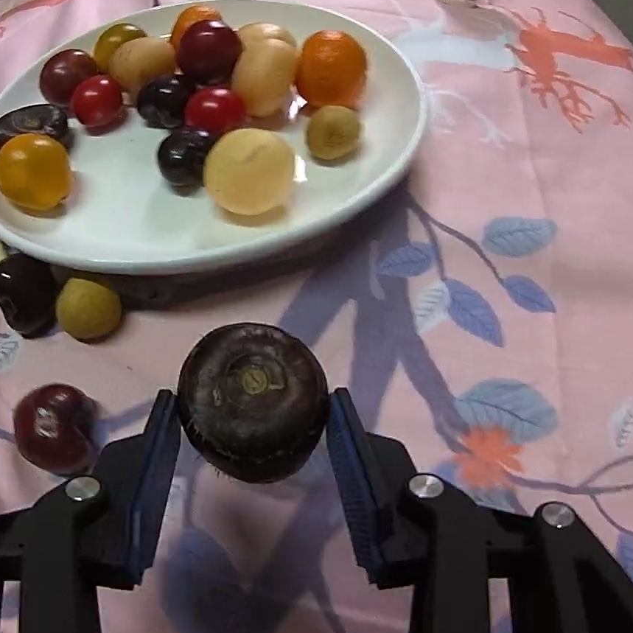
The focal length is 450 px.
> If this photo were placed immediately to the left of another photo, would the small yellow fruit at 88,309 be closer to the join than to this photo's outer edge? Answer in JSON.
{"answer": "no"}
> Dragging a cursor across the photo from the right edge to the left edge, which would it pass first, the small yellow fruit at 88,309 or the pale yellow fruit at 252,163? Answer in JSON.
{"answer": "the pale yellow fruit"}
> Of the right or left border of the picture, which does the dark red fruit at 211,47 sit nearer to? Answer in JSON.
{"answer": "left"}
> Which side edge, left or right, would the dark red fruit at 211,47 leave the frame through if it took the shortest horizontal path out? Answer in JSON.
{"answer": "left"}
